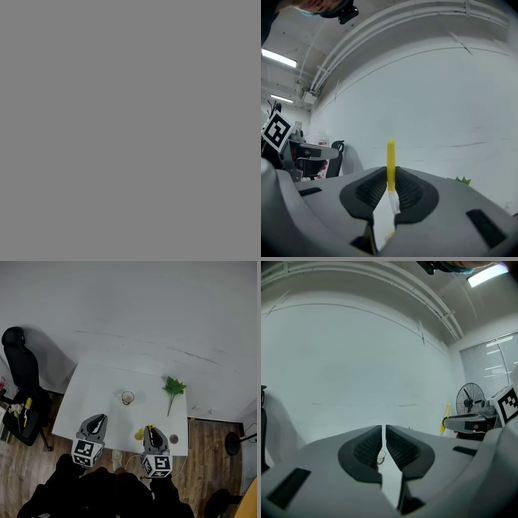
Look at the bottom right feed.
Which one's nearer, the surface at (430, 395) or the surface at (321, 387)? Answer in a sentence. The surface at (321, 387) sits closer.
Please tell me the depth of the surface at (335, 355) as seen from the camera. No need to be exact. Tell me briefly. About 51cm from the camera.
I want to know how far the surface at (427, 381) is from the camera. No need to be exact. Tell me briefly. Maybe 105cm.
